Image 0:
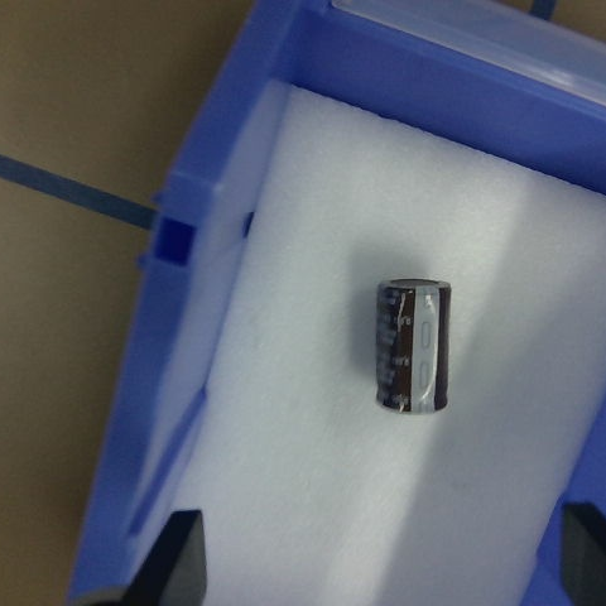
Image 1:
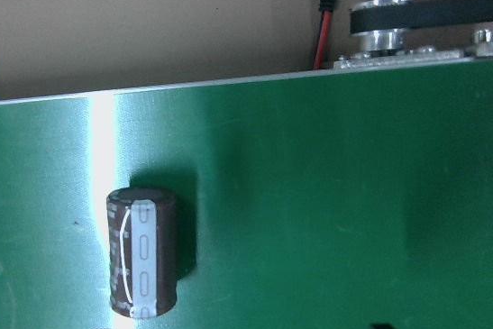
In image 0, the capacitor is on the right.
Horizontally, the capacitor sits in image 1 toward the left.
